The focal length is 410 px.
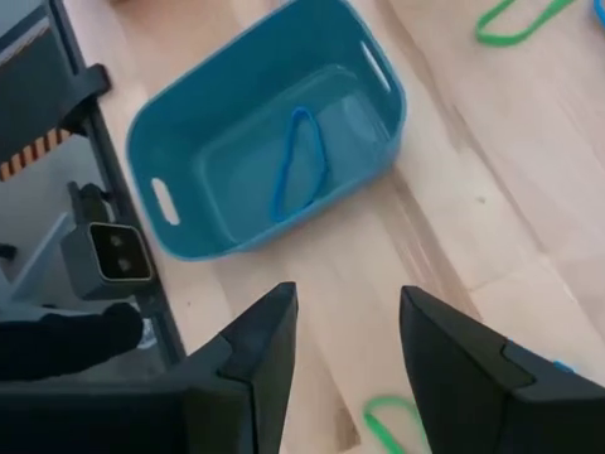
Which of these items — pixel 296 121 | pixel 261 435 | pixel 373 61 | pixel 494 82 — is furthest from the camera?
pixel 296 121

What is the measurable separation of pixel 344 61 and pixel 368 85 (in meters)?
0.023

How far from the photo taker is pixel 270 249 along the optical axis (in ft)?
0.892

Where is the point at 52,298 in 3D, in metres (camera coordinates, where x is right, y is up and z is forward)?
(-0.823, -0.235, 1.349)

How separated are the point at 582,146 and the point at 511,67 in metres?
0.061

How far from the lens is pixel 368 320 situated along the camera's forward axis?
244 mm

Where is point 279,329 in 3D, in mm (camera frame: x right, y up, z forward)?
(-4, -19, 77)

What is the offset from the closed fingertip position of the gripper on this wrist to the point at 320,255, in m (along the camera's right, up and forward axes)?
(-0.001, 0.001, 0.151)

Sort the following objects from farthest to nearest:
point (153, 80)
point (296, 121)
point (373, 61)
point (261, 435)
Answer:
point (153, 80)
point (296, 121)
point (373, 61)
point (261, 435)

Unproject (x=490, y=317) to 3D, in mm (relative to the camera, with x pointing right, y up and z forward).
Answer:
(104, -50, 222)

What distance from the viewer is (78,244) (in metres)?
0.261

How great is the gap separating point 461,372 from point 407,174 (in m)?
0.190

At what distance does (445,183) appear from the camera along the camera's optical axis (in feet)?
0.785

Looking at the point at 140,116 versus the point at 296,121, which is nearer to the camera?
the point at 140,116

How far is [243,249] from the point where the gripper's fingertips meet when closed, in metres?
0.138

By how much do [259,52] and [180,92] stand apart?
0.053 m

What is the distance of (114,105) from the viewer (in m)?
0.336

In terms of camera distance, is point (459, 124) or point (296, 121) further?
point (296, 121)

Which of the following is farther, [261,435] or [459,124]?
[459,124]

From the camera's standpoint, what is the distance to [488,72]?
0.239 meters

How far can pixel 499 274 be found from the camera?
0.223 meters

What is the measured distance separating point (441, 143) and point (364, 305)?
10.8cm

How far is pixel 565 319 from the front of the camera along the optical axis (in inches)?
8.25

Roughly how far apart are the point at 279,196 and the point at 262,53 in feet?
0.288

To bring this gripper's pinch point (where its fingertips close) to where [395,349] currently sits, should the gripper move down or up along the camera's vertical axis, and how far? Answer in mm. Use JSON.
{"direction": "down", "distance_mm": 53}

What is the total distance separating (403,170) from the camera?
249 mm

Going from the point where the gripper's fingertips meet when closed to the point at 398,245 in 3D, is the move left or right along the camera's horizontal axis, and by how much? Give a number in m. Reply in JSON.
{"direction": "right", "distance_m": 0.045}
